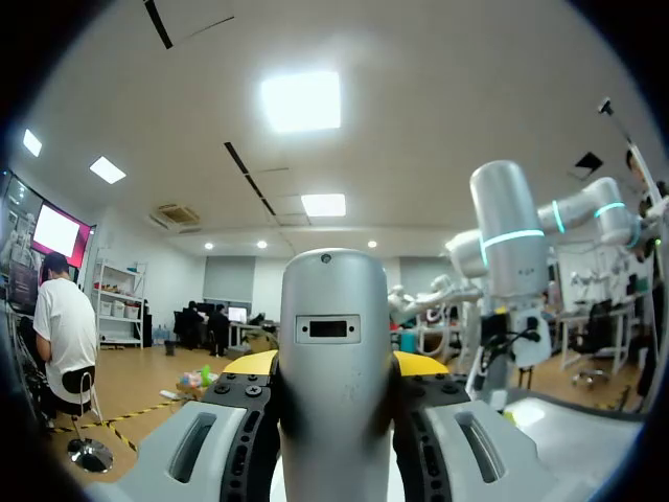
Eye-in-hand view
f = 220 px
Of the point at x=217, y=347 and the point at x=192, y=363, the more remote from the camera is the point at x=217, y=347.
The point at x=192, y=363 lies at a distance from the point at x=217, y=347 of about 1.2 m.
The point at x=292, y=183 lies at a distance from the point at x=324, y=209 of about 0.8 m.
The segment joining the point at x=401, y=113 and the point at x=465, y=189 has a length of 1.6 m.
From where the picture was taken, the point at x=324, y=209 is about 3.4 m away.
